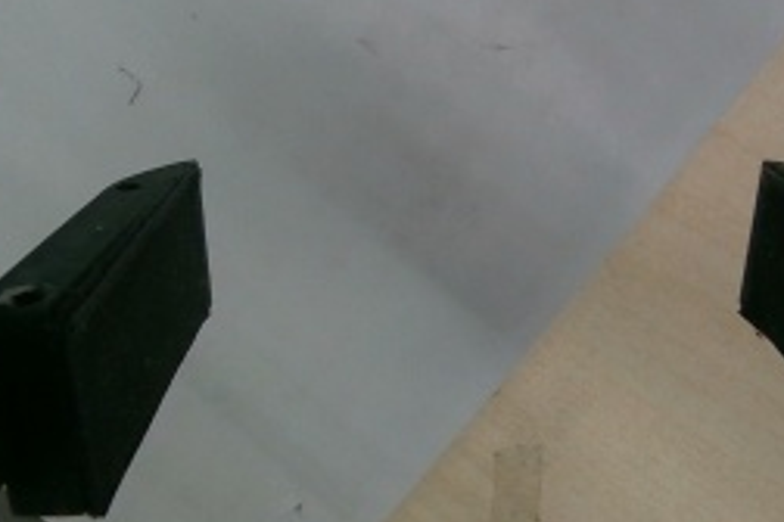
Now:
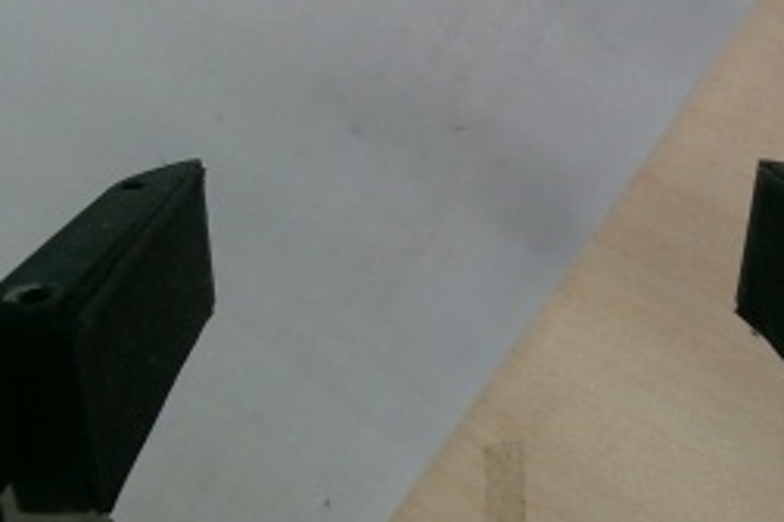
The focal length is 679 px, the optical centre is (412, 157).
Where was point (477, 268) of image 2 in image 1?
[509, 228]
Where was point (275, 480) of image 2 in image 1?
[237, 476]
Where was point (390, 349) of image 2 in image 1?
[391, 323]
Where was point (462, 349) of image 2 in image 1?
[481, 329]
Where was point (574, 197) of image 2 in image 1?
[638, 145]
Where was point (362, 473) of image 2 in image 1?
[346, 475]
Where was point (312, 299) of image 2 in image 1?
[298, 255]
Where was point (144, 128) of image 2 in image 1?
[99, 27]
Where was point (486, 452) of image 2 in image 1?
[497, 456]
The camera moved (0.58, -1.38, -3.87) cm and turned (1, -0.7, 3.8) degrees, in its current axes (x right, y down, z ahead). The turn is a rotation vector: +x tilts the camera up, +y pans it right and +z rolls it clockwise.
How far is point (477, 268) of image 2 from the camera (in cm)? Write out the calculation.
In image 1: (509, 228)
Lens distortion: small
With the camera's turn undone = (509, 228) rotated by (-1, 0.7, -3.8) degrees = (523, 233)
Shift in x = 523 - 477 = 46 px
Pixels from centre = 523 - 412 = 111 px
Depth = (focal length * move right - pixels from centre * move ahead) / shift = (679 * 0.58 - 111 * (-3.87)) / 46 = (393.82 - (-429.57)) / 46 = 823.39 / 46 = 17.9 cm
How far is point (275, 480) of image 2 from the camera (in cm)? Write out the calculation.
In image 1: (237, 476)
Lens distortion: small
With the camera's turn undone = (237, 476) rotated by (-1, 0.7, -3.8) degrees = (266, 500)
Shift in y = 500 - 480 = 20 px
Pixels from centre = 500 - 157 = 343 px
Depth = (focal length * move down - pixels from centre * move ahead) / shift = (679 * (-1.38) - 343 * (-3.87)) / 20 = (-937.02 - (-1327.41)) / 20 = 390.39 / 20 = 19.5 cm
